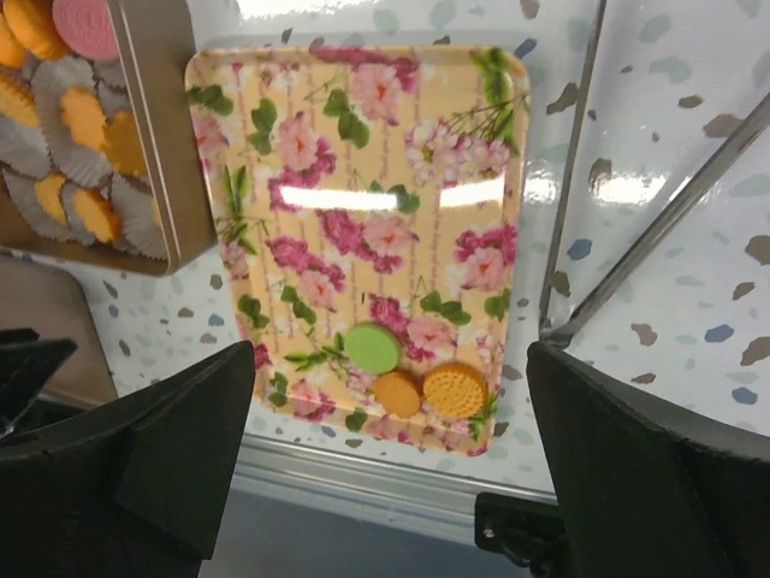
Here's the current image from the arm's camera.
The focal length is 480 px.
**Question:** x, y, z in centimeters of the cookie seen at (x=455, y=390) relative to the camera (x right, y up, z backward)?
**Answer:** (4.5, -7.0, -35.4)

